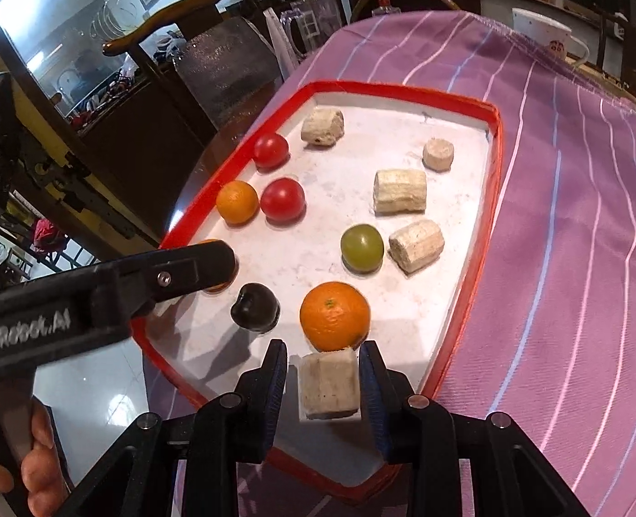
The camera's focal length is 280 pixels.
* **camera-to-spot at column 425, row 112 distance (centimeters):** 23.1
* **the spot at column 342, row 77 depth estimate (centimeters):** 27.9
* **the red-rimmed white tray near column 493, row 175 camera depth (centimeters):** 15.4
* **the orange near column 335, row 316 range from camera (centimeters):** 12.8
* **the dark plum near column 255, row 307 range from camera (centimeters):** 15.3
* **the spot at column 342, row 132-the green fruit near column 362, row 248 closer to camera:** green fruit near column 362, row 248
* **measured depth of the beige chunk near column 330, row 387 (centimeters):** 11.8
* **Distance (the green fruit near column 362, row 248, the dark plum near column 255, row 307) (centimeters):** 6.8
